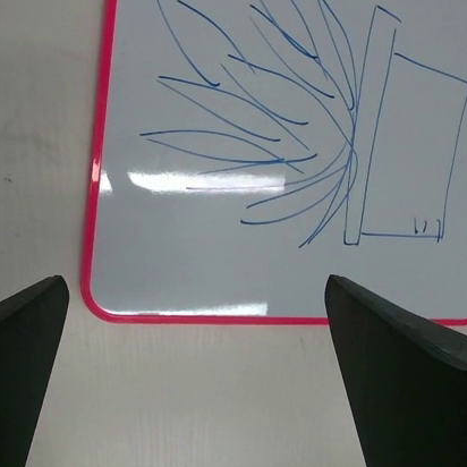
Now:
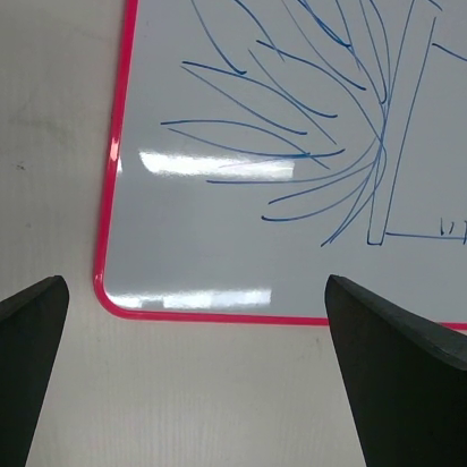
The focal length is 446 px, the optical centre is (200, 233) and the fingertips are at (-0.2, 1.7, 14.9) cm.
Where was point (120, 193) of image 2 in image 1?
[104, 202]
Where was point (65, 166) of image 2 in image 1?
[50, 177]
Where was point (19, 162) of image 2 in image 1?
[6, 175]
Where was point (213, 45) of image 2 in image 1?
[187, 61]
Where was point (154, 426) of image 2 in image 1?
[145, 430]
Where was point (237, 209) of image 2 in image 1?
[217, 214]
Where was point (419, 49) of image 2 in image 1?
[383, 58]
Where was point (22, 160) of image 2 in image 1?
[9, 173]
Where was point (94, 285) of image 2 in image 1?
[82, 291]
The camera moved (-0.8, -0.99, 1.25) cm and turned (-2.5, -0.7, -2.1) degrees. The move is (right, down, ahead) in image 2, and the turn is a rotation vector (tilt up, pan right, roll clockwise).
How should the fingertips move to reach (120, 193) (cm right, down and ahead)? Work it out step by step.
In image 1: (104, 202)
Lens distortion: small
Without the rotation = (104, 202) rotated by (2.5, 0.7, 2.1) degrees = (111, 179)
Disparity in y = 179 - 193 = -14 px
Pixels from centre = 179 - 233 = -54 px
Depth = (focal length · move down - pixels from centre · move ahead) / disparity = (446 · (-0.99) - (-54) · 1.25) / (-14) = (-441.54 - (-67.5)) / (-14) = -374.04 / (-14) = 26.7 cm
Right of the camera = (x - centre x) · depth / focal length = (120 - 200) · 26.7 / 446 = -4.8 cm
Down from the camera = (y - centre y) · depth / focal length = (193 - 233) · 26.7 / 446 = -2.4 cm
From the fingertips = (right, down, depth) - fingertips = (-4.8, -2.4, 26.7) - (-0.2, 1.7, 14.9) = (-4.6, -4.1, 11.8) cm
If I closed now, would that point be between the fingertips? no
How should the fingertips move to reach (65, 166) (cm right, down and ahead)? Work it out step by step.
In image 1: (50, 177)
Lens distortion: small
Without the rotation = (50, 177) rotated by (2.5, 0.7, 2.1) degrees = (58, 152)
Disparity in y = 152 - 166 = -14 px
Pixels from centre = 152 - 233 = -81 px
Depth = (focal length · move down - pixels from centre · move ahead) / disparity = (446 · (-0.99) - (-81) · 1.25) / (-14) = (-441.54 - (-101.25)) / (-14) = -340.29 / (-14) = 24.3 cm
Right of the camera = (x - centre x) · depth / focal length = (65 - 200) · 24.3 / 446 = -7.4 cm
Down from the camera = (y - centre y) · depth / focal length = (166 - 233) · 24.3 / 446 = -3.7 cm
From the fingertips = (right, down, depth) - fingertips = (-7.4, -3.7, 24.3) - (-0.2, 1.7, 14.9) = (-7.2, -5.4, 9.4) cm
If I closed now, would that point be between the fingertips? no
